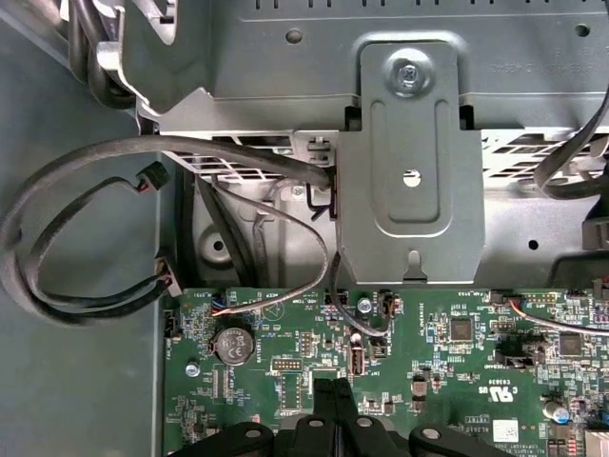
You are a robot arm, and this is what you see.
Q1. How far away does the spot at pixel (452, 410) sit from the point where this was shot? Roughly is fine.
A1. about 20 centimetres

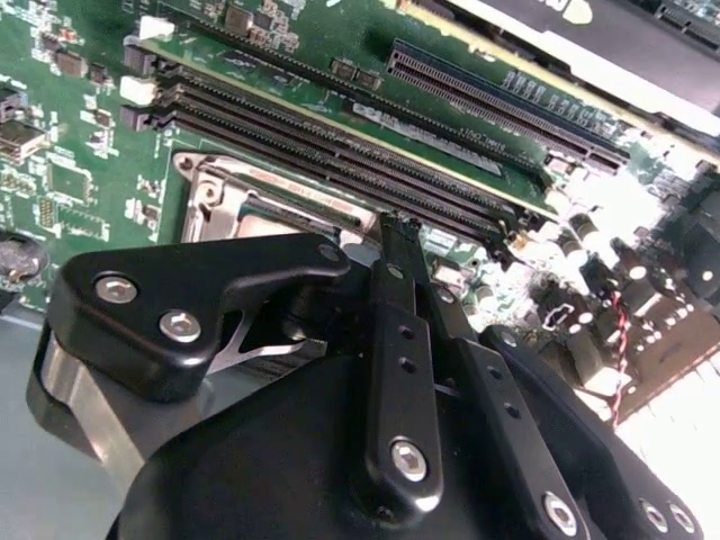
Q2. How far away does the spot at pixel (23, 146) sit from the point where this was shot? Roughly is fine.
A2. about 16 centimetres

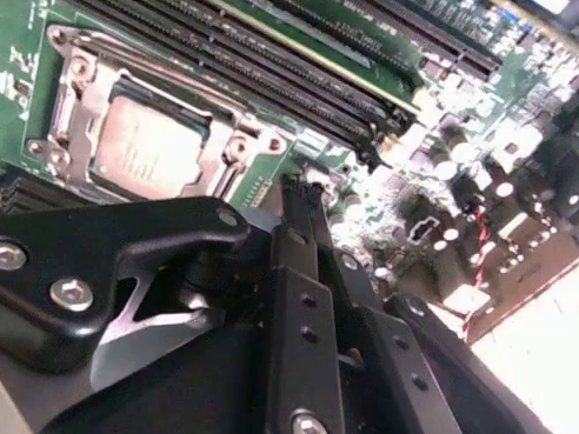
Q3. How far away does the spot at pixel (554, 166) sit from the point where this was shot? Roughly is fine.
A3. about 20 centimetres

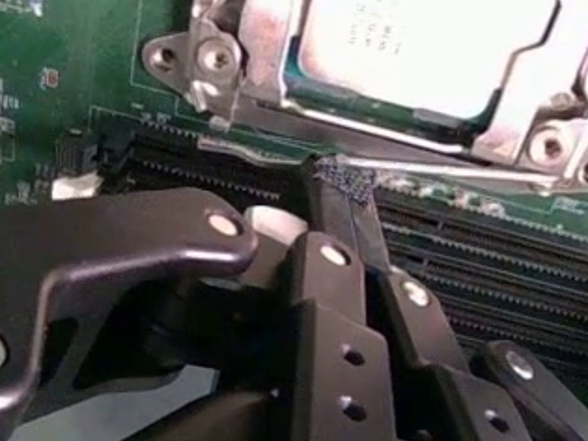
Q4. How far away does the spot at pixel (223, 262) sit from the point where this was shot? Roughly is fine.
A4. about 11 centimetres

